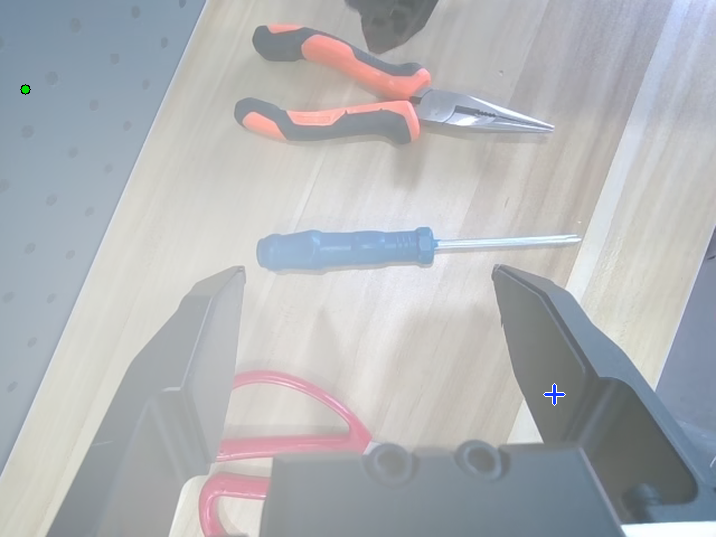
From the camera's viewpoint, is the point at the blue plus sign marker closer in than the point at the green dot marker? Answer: yes
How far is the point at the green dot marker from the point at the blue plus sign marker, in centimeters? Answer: That's roughly 21.6 cm.
